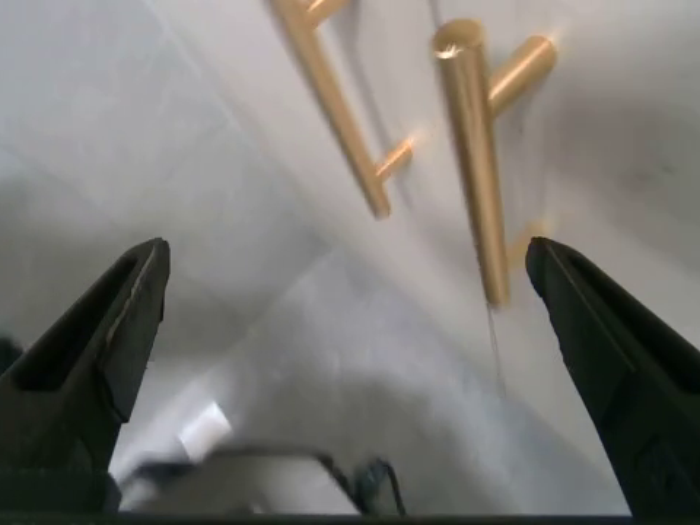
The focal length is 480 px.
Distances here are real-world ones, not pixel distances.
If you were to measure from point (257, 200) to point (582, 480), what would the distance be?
58.2 cm

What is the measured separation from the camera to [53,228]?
53.3 centimetres

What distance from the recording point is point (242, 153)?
62.2 centimetres

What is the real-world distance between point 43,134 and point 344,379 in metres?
0.59

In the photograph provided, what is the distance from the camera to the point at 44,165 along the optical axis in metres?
0.48

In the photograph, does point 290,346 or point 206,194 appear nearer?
point 206,194

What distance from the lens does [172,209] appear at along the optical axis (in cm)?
61.4

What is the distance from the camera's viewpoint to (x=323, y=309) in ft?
3.05

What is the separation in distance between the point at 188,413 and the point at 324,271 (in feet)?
1.24

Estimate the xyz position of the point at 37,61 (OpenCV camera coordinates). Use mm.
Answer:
(-289, -186, 425)

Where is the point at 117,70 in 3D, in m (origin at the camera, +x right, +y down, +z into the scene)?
(-0.235, -0.194, 0.470)

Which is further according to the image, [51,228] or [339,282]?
[339,282]

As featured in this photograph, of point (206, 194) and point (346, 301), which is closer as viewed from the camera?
point (206, 194)

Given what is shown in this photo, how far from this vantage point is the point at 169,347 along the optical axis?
77.9cm

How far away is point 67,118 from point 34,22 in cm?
9.2

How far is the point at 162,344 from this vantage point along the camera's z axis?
0.76 metres

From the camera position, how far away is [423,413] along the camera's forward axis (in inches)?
30.46
